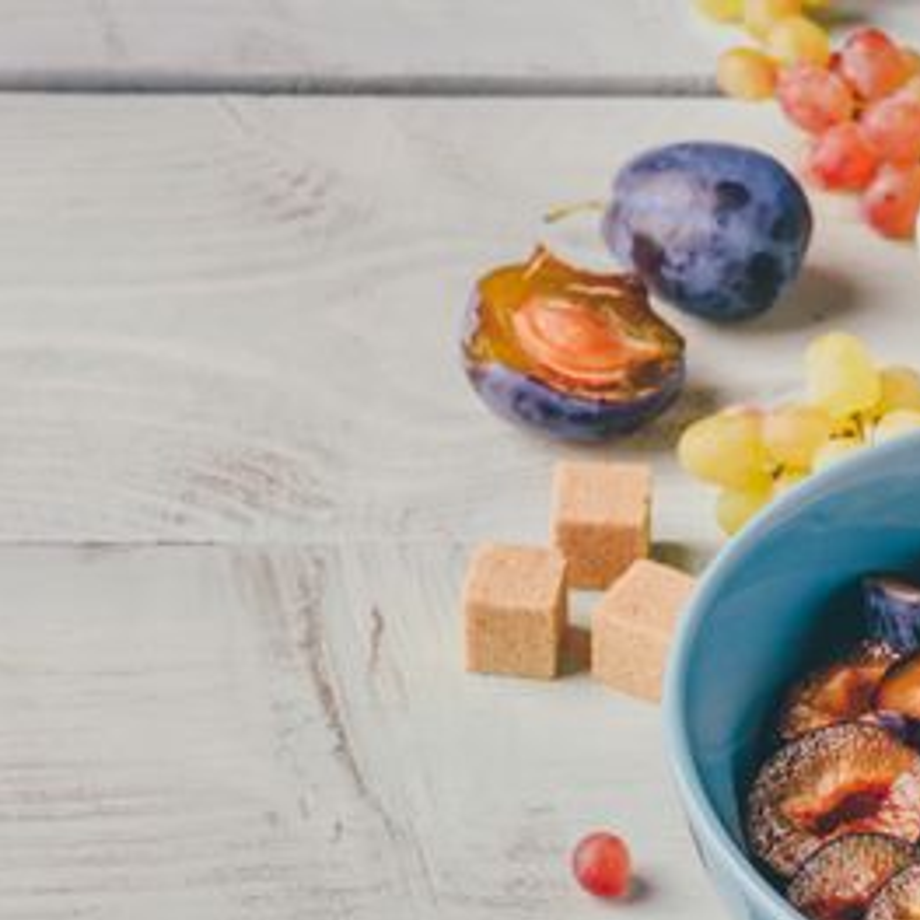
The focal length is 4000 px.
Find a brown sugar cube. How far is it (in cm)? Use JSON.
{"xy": [638, 627], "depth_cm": 69.9}
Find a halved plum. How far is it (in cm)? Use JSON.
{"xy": [571, 351], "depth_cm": 74.9}
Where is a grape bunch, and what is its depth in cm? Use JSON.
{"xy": [806, 428], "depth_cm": 72.2}
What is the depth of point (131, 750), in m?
0.705
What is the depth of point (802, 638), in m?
0.665
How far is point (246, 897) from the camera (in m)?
0.681
